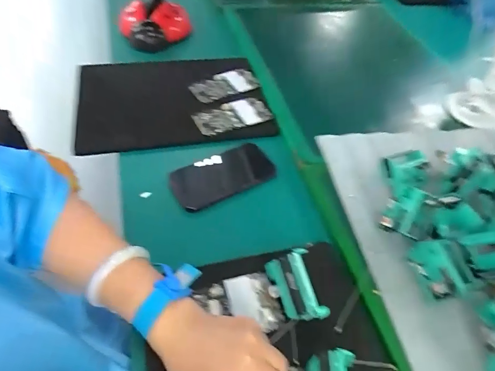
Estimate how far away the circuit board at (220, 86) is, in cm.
64.7
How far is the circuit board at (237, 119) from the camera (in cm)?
60.1
